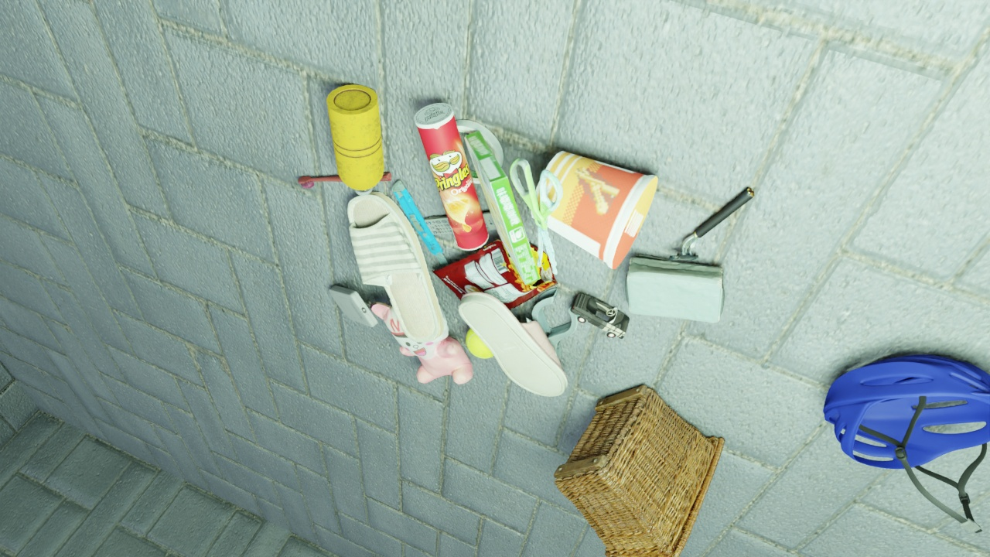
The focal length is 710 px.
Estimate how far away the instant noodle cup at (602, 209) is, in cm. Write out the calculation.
Edges: (545, 168), (654, 197)
Actual span across the view ~ 14.1 cm
Apparent span = sqrt((654 - 545)**2 + (197 - 168)**2) = 113 px
Distance from the camera = focal length * actual span / apparent span = 710 * 14.1 / 113 = 88.6 cm
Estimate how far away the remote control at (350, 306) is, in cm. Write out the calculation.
Edges: (337, 284), (368, 326)
Actual span across the view ~ 9.8 cm
Apparent span = sqrt((368 - 337)**2 + (326 - 284)**2) = 52 px
Distance from the camera = focal length * actual span / apparent span = 710 * 9.8 / 52 = 133.8 cm
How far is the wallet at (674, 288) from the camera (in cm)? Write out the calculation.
Edges: (626, 283), (723, 294)
Actual span across the view ~ 13.6 cm
Apparent span = sqrt((723 - 626)**2 + (294 - 283)**2) = 98 px
Distance from the camera = focal length * actual span / apparent span = 710 * 13.6 / 98 = 98.5 cm
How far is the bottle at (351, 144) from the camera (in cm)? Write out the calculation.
Edges: (350, 84), (365, 191)
Actual span across the view ~ 15.6 cm
Apparent span = sqrt((365 - 350)**2 + (191 - 84)**2) = 108 px
Distance from the camera = focal length * actual span / apparent span = 710 * 15.6 / 108 = 102.6 cm
